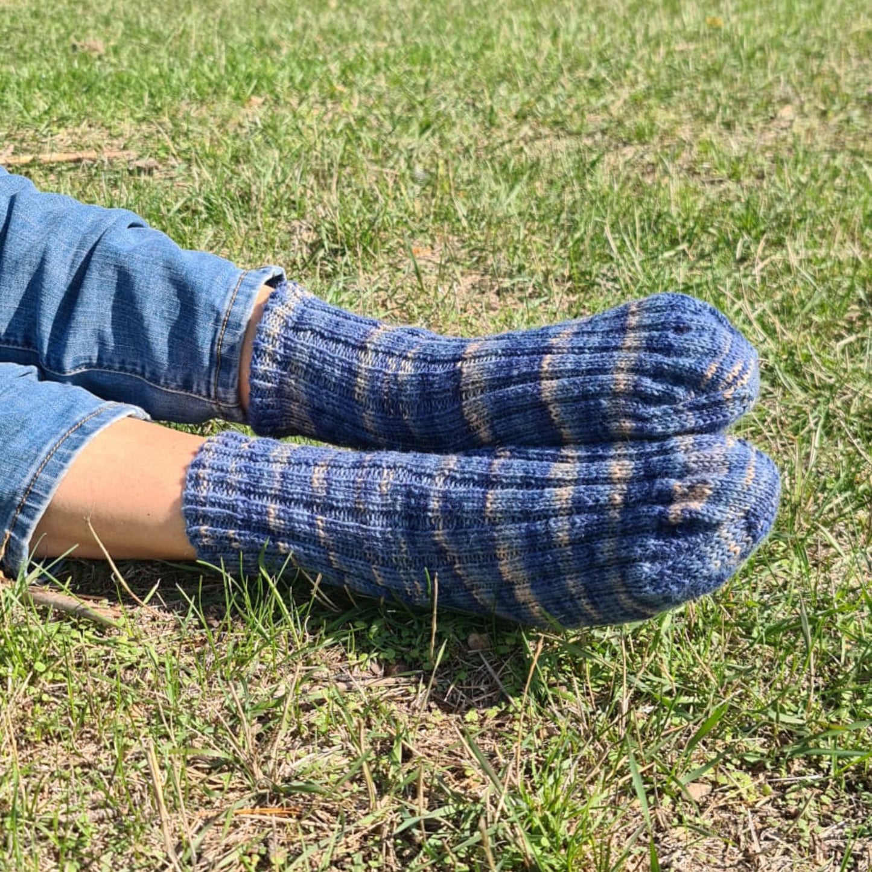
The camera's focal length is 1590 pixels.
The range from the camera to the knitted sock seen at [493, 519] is 89.3 centimetres.
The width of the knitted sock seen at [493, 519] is 9.1 centimetres.
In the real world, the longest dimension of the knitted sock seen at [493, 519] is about 33.0 centimetres.
